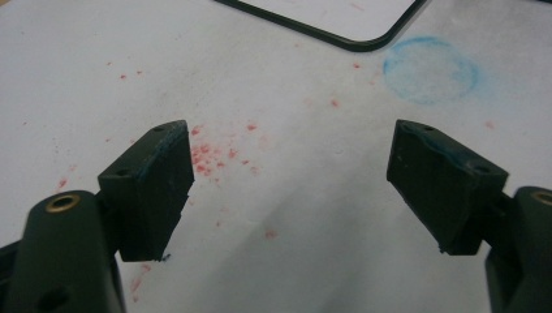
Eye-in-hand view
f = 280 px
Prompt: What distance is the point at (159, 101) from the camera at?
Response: I'd estimate 18 centimetres.

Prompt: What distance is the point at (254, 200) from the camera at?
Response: I'd estimate 13 centimetres.

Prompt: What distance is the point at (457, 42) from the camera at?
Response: I'd estimate 15 centimetres.

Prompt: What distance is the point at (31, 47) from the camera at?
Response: I'd estimate 24 centimetres.

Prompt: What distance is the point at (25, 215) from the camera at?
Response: I'd estimate 15 centimetres.

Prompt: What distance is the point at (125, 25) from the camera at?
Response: I'd estimate 23 centimetres.

